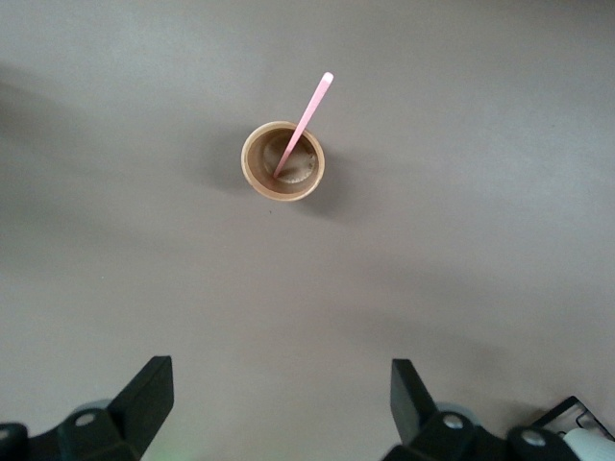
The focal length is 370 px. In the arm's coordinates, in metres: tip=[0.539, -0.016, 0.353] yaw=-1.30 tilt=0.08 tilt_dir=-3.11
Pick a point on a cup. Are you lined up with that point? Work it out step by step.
Cup: at (265, 160)
Spot straight below the gripper: (304, 225)
Error right in the image ≈ -0.049 m
Error up in the image ≈ 0.088 m
Image right, in the arm's axes = (cos(yaw), sin(yaw)) = (cos(-1.30), sin(-1.30)) = (0.267, -0.964)
Image up, in the arm's axes = (-sin(yaw), cos(yaw)) = (0.964, 0.267)
Move = error right * image right + error up * image up = -0.049 * (0.267, -0.964) + 0.088 * (0.964, 0.267) = (0.072, 0.071) m
New position = tip + move = (0.539, -0.016) + (0.072, 0.071) = (0.611, 0.055) m
Distance to move = sqrt(0.072^2 + 0.071^2) = 0.101 m
Lined up (within 0.02 m)? 0.101 >= 0.02, so no
